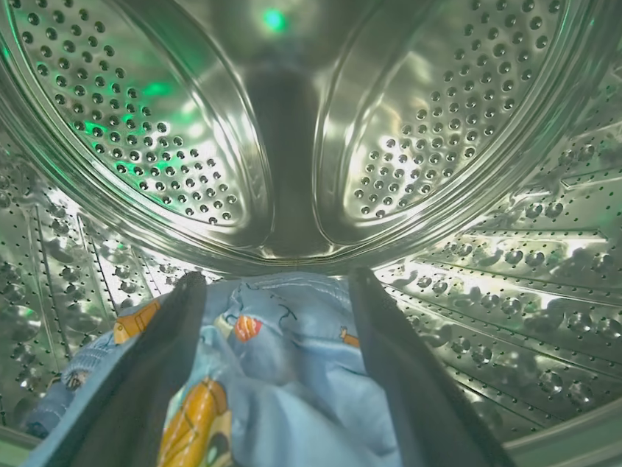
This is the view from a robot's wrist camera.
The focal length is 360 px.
From the lens, the point at (493, 315) is about 29 centimeters away.
In the real scene, the point at (613, 260) and the point at (493, 315) are separated by 9 centimeters, point to point.
From the lens, the point at (490, 32) is about 29 centimeters away.
From the point at (490, 32) to the point at (470, 51) it is 2 centimeters.
